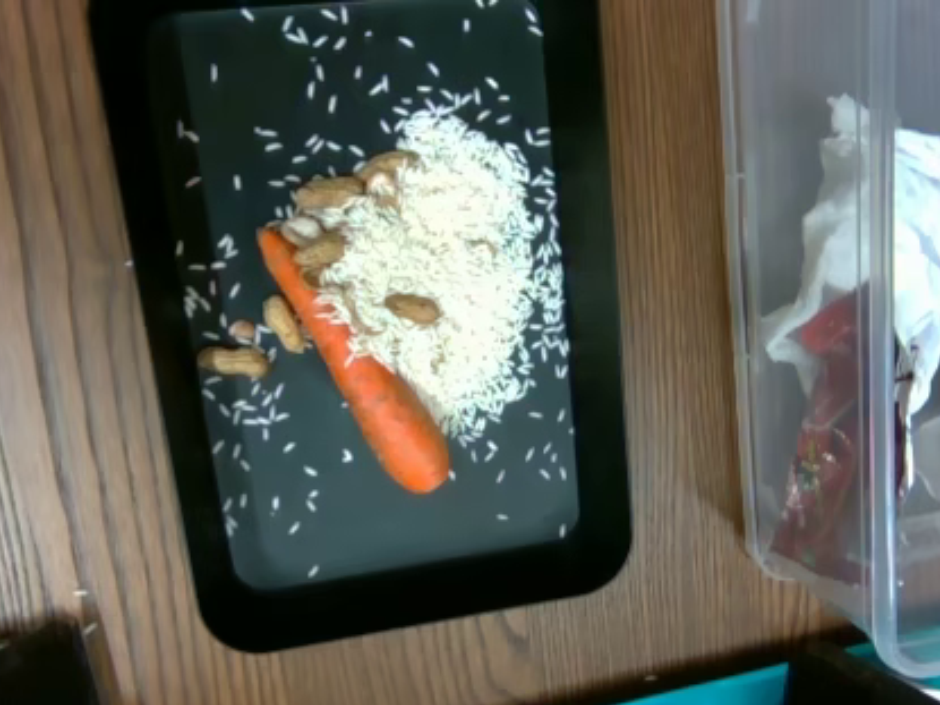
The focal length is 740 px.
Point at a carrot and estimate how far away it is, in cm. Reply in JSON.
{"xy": [402, 434], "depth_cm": 31.1}
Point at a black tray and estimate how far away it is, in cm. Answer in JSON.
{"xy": [397, 558], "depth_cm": 34.5}
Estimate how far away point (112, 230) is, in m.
0.298
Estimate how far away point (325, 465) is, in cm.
33.0
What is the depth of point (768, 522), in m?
0.360
